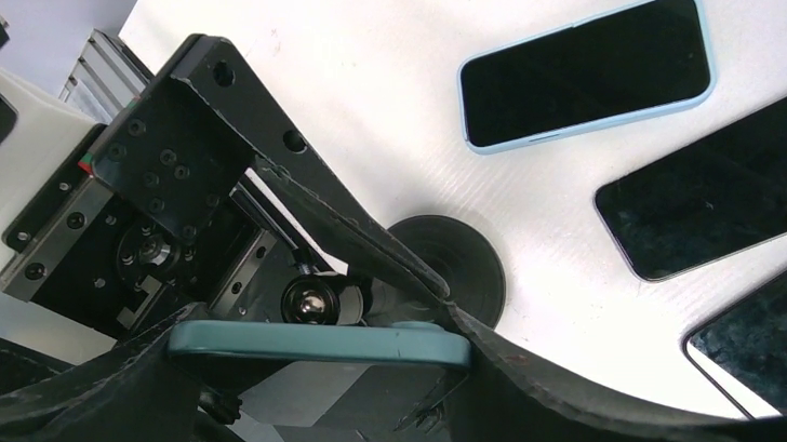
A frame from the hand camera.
Input: If you stood behind the camera looking the way it points, which hand would be on the side of the phone near <613, 71>: left or right?
Output: Right
Input: Compared with the left side of the image, does the right side show less or more of the light blue case near <674, 107>?
Output: More
Input: From the middle of the image, which direction, left or right, should a sideways sweep go so that it reaches the border having never met the phone near <613, 71>?
Output: Left
